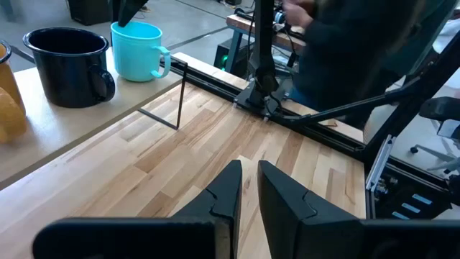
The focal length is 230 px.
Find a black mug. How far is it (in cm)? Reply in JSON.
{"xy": [74, 55], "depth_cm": 30.7}
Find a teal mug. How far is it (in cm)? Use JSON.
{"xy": [141, 42], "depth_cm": 40.4}
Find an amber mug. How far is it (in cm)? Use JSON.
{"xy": [13, 125], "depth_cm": 25.0}
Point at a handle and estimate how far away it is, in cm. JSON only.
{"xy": [160, 47], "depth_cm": 42.1}
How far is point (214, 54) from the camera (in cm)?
344.9
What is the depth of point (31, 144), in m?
0.290
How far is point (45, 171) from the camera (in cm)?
42.8
